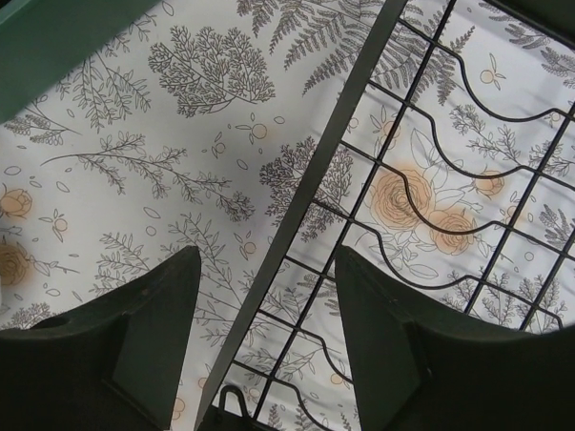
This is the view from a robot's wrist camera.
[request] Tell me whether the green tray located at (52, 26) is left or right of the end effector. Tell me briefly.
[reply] Left!
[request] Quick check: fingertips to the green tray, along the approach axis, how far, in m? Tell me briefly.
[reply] 0.077 metres ahead.
